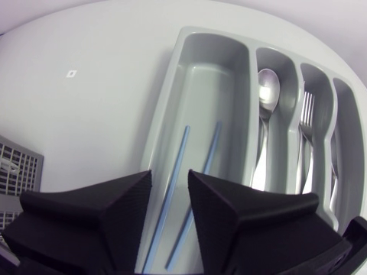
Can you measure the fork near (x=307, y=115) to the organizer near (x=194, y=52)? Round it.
roughly 18 cm
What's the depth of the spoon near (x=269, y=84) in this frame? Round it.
roughly 20 cm
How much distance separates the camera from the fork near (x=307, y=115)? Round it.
roughly 20 cm
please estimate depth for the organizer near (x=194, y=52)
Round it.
roughly 20 cm
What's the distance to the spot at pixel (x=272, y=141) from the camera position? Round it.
roughly 19 cm
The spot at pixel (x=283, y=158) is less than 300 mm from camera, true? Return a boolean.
true
